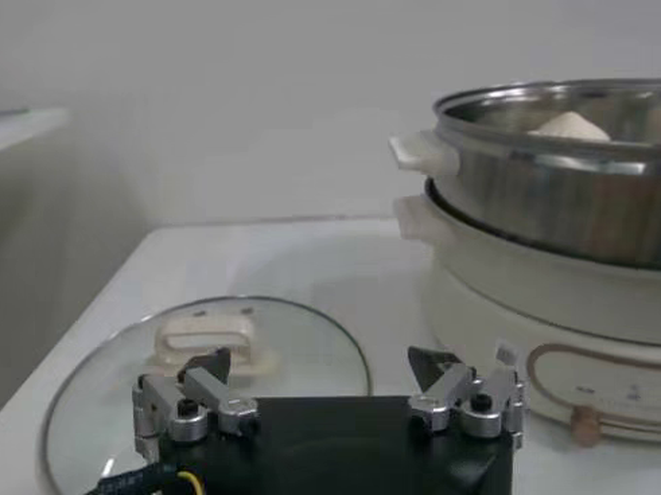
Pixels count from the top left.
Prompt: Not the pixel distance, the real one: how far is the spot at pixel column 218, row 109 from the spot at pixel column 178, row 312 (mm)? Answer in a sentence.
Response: The Euclidean distance from the spot at pixel column 218, row 109 to the spot at pixel column 178, row 312 measures 325 mm.

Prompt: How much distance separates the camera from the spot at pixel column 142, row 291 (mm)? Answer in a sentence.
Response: Relative to the camera, the spot at pixel column 142, row 291 sits at a depth of 548 mm.

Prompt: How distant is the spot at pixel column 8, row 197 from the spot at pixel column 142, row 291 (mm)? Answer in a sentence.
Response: The estimated distance from the spot at pixel column 8, row 197 to the spot at pixel column 142, row 291 is 374 mm.

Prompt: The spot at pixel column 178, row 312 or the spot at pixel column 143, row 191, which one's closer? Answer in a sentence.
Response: Of the spot at pixel column 143, row 191 and the spot at pixel column 178, row 312, the one in front from the camera's view is the spot at pixel column 178, row 312.

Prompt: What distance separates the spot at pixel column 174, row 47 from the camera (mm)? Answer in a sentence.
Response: Seen from the camera, the spot at pixel column 174, row 47 lies at a depth of 620 mm.

